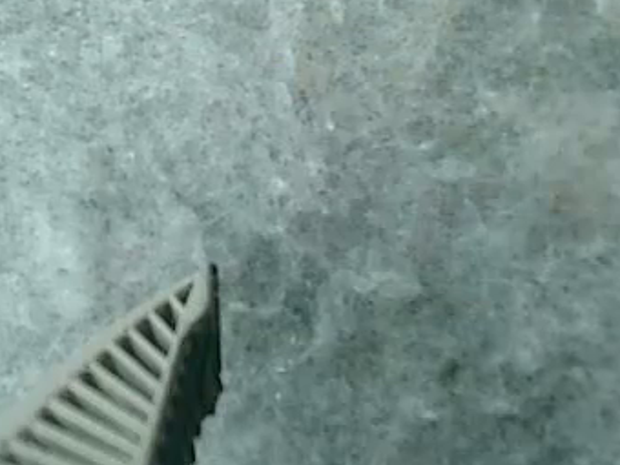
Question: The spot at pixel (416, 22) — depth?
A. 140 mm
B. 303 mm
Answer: A.

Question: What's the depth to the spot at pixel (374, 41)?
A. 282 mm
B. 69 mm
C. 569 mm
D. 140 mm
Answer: D.

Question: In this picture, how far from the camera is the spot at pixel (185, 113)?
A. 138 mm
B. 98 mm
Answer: A.

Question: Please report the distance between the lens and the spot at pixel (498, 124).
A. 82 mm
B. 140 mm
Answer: B.

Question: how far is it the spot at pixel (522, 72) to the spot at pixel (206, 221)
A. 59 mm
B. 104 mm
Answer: A.

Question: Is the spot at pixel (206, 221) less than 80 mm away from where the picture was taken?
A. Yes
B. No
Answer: B.

